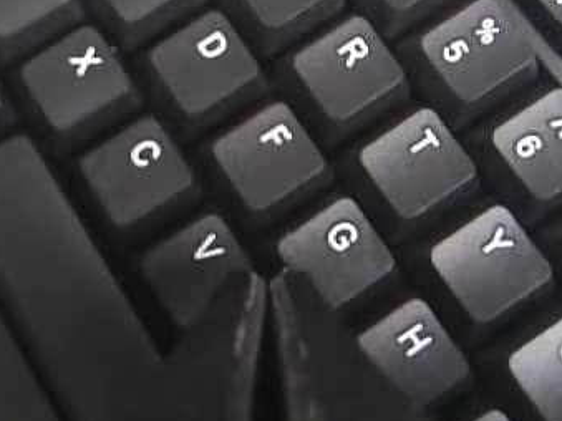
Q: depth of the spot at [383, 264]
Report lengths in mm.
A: 128 mm.
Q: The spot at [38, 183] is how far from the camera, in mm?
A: 132 mm.
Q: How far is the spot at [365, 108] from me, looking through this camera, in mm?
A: 132 mm.
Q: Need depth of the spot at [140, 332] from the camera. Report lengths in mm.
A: 128 mm.
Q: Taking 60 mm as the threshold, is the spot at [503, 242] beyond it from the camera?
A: Yes.
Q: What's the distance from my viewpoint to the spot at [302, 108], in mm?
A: 133 mm.
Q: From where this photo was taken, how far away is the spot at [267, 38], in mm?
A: 134 mm.
